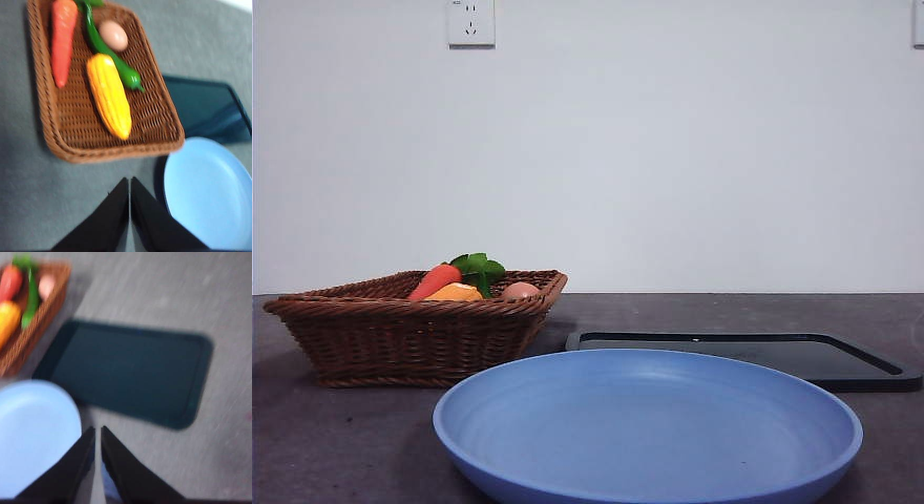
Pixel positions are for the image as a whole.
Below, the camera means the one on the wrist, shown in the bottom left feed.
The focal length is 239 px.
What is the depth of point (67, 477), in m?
0.075
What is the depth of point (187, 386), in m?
0.338
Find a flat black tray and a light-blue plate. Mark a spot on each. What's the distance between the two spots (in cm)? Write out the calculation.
Flat black tray: pixel (130, 372), depth ≈ 37.5 cm
Light-blue plate: pixel (16, 437), depth ≈ 37.0 cm
Gap in the image plane ≈ 20.4 cm
Depth gap = 37.5 - 37.0 = 0.5 cm
Total distance = √(gap in the image plane² + depth gap²) = √(20.4² + 0.5²) = 20.4 cm
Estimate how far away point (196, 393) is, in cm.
32.6
